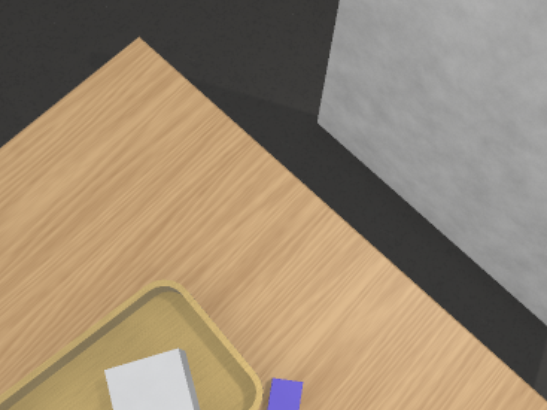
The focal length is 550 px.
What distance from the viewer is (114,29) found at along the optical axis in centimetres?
133.5

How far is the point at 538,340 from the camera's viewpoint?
1114 mm

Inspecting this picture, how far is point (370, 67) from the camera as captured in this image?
94.4cm

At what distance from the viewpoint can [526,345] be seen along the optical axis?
3.644ft

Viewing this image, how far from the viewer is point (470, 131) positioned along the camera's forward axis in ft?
2.797

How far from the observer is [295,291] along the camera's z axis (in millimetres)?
472

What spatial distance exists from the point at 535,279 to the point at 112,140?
854mm

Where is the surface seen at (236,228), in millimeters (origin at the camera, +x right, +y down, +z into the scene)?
(-31, 22, 490)

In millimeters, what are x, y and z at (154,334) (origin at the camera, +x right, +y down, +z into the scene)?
(-96, 107, 458)

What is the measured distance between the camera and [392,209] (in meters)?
1.206

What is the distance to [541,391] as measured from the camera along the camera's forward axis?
1.080 metres

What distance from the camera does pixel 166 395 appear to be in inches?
16.09

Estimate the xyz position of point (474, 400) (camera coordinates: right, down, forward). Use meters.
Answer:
(0.173, 0.168, 0.442)
